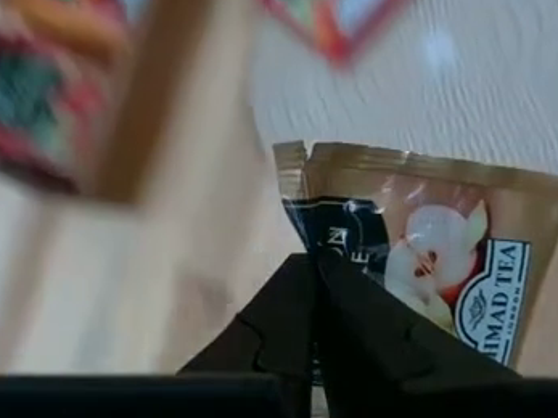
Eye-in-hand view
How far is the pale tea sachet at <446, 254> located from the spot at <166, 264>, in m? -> 0.21
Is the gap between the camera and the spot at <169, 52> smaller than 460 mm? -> yes
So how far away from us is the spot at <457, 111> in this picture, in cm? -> 24
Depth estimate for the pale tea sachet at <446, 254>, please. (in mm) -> 114
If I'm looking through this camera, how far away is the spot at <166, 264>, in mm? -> 299
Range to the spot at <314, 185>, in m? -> 0.11
